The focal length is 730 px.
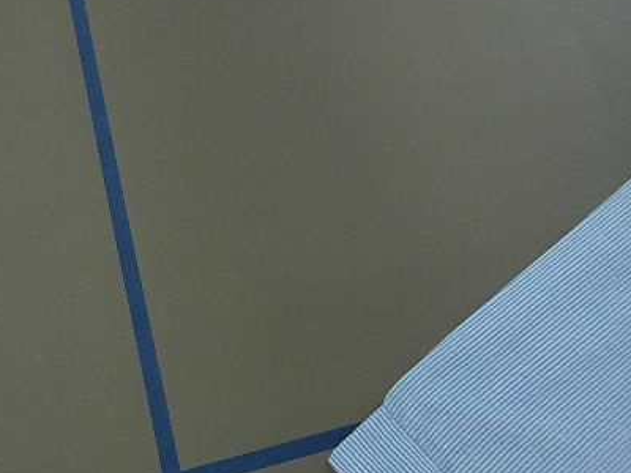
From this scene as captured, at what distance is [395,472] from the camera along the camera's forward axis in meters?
0.400

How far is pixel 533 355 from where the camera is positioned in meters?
0.428

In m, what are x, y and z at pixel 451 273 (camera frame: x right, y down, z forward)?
(0.081, 0.022, 0.442)

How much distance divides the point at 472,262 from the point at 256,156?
0.148m

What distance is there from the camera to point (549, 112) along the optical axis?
1.566 feet

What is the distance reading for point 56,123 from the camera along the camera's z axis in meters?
0.468

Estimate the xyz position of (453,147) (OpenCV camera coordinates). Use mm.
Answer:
(87, -56, 468)

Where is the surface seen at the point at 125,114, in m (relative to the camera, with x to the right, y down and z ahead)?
(-0.123, -0.079, 0.471)

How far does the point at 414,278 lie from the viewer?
1.445 ft

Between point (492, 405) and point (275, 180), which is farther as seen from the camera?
point (275, 180)

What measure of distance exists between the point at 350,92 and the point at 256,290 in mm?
146

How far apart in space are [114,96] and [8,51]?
0.082 metres

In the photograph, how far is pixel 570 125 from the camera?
18.69 inches

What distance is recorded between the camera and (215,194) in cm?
45.5

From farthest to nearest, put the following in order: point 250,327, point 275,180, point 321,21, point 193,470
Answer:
point 321,21 → point 275,180 → point 250,327 → point 193,470

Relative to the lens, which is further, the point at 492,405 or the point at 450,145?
the point at 450,145

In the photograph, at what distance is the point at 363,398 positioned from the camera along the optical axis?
418 millimetres

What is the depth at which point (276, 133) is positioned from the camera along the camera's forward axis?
0.469 m

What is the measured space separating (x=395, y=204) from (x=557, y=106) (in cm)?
12.6

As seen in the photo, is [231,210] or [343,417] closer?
[343,417]

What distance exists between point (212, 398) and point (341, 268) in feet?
0.351

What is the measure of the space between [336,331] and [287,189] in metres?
0.094

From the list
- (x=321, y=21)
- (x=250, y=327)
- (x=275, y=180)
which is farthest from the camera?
(x=321, y=21)
